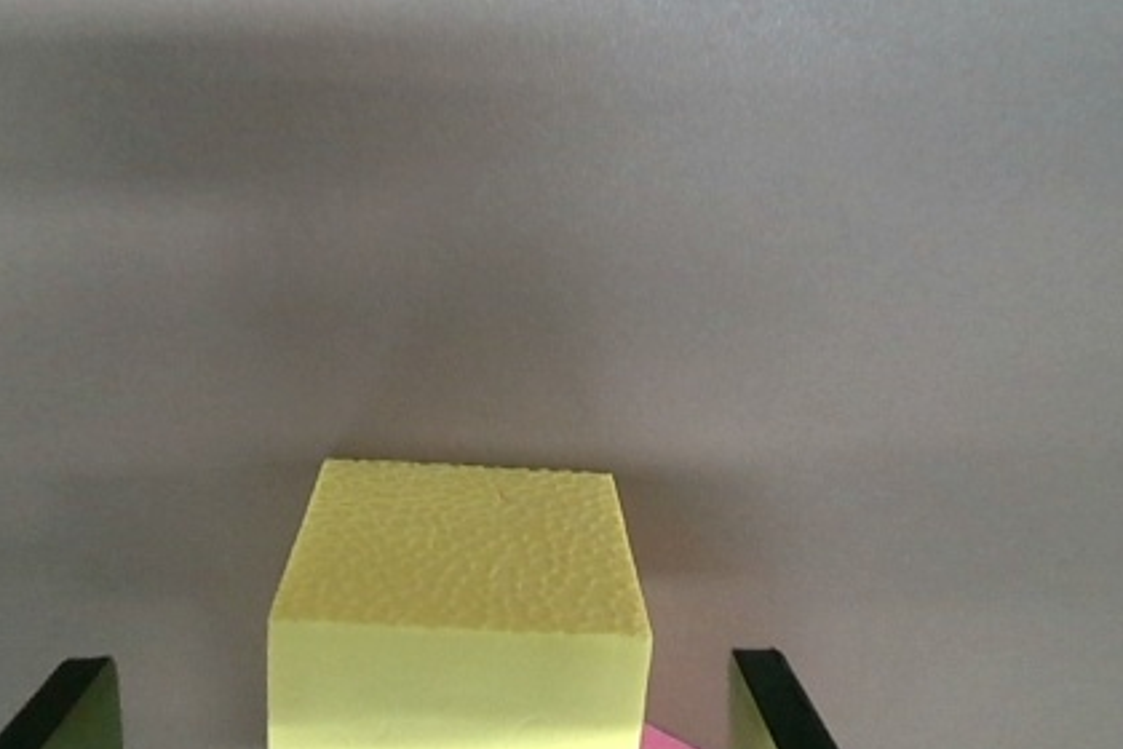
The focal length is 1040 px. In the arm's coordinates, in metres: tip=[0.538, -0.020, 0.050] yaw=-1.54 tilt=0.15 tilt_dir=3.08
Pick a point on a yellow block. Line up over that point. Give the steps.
Yellow block: pixel (461, 640)
Going straight down, the gripper lands at: (425, 672)
Offset right in the picture: about 0.005 m
Offset up in the picture: about 0.007 m
Picture right, in the arm's axes = (cos(yaw), sin(yaw)) = (cos(-1.54), sin(-1.54)) = (0.031, -1.000)
Picture up, in the arm's axes = (-sin(yaw), cos(yaw)) = (1.000, 0.031)
Move = offset right * picture right + offset up * picture up = 0.005 * (0.031, -1.000) + 0.007 * (1.000, 0.031) = (0.007, -0.005) m
Target = tip + move = (0.538, -0.020) + (0.007, -0.005) = (0.545, -0.025) m
Length of the move = sqrt(0.007^2 + (-0.005)^2) = 0.009 m
Lined up to begin with (within 0.02 m)? 0.009 < 0.02, so yes
